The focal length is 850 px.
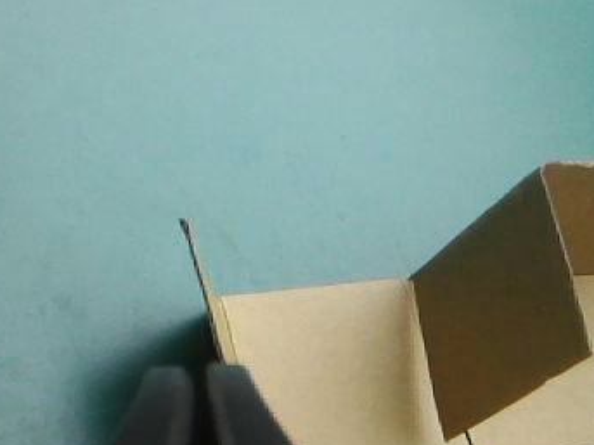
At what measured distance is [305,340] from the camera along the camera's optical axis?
0.408m

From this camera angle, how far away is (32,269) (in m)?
0.377

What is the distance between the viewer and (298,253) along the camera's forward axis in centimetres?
44.6

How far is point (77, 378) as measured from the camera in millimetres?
362

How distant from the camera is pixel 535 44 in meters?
0.625

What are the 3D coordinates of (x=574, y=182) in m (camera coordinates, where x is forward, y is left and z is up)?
(0.401, -0.122, 0.018)

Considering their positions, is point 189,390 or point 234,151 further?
point 234,151

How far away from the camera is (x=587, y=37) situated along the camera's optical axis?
0.657m

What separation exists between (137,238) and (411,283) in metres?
0.144

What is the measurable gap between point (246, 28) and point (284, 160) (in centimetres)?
9.5

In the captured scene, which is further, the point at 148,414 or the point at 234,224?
the point at 234,224

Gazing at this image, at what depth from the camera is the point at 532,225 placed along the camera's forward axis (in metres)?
0.371

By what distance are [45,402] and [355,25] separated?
1.056 ft

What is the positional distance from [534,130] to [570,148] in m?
0.027

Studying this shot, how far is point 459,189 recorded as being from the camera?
519 mm

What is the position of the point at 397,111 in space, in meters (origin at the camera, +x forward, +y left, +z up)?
(0.532, -0.060, 0.068)

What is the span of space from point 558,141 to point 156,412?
520 mm

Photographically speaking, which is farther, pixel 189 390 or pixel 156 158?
pixel 156 158

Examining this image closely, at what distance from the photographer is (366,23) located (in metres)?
0.562

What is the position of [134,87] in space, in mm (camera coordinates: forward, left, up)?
(454, 88, 73)

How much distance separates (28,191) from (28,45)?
0.091 metres
